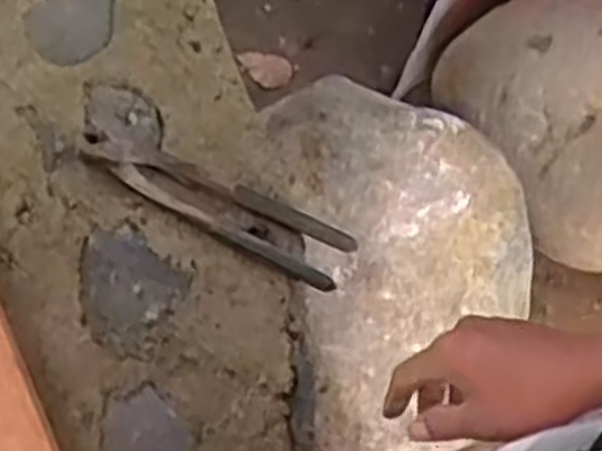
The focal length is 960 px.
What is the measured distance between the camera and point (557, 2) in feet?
4.344

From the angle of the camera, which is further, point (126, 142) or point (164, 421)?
point (126, 142)

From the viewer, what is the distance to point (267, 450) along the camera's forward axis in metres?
0.643

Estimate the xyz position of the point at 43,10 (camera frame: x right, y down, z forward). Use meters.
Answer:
(-0.215, -0.180, 0.780)

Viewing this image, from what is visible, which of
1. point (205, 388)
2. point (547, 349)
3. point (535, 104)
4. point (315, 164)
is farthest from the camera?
point (535, 104)

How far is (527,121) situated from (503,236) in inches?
8.38

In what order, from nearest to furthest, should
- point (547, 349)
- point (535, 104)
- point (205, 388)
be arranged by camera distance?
point (547, 349) < point (205, 388) < point (535, 104)

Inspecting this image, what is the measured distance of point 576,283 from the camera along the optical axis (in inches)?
59.73

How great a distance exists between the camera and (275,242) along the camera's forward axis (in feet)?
2.305

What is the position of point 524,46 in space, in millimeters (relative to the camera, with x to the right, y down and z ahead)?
(307, -248, 1349)

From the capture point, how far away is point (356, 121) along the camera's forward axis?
1127 millimetres

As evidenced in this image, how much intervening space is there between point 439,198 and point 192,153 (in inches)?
18.10

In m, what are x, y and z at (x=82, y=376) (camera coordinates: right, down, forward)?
(-0.152, 0.105, 0.657)

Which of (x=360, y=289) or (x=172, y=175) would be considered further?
(x=360, y=289)

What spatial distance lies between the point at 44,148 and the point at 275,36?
107.6cm

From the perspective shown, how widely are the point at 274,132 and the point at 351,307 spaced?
230 mm

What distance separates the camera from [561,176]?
130.0 centimetres

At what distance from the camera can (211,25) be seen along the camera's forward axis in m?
0.797

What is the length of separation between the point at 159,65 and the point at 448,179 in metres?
0.479

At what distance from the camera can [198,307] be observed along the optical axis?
685 mm

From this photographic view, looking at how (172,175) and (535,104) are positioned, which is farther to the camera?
(535,104)

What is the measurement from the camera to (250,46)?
1.741 m

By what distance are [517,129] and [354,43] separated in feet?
1.642
